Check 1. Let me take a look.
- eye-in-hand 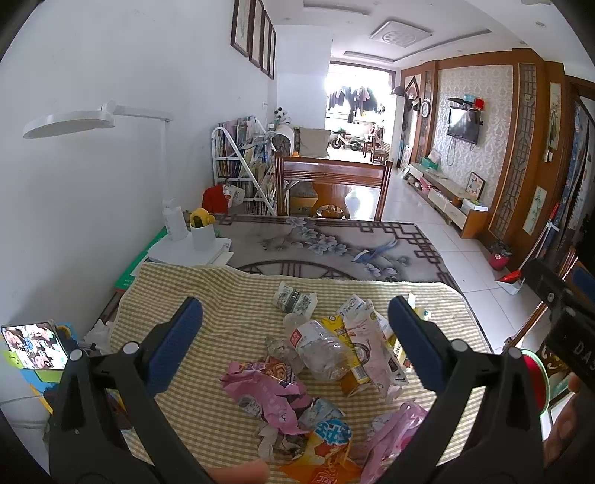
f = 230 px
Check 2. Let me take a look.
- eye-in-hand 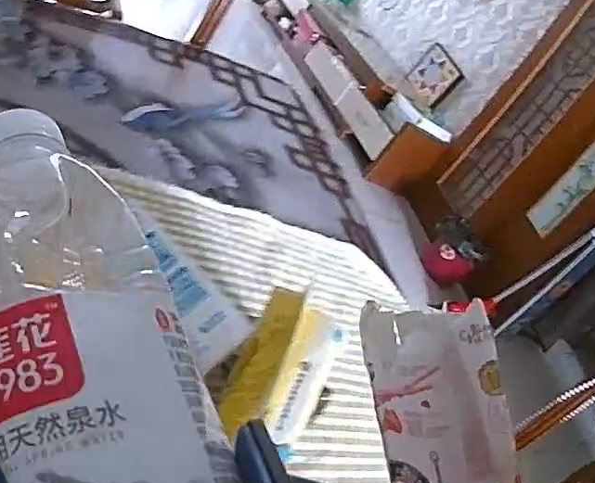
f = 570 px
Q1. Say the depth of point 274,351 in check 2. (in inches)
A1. Roughly 12.4in.

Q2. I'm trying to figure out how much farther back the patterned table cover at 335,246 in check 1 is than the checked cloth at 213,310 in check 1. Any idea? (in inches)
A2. Close to 8.8in.

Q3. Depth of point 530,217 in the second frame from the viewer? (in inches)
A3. The depth is 96.2in.

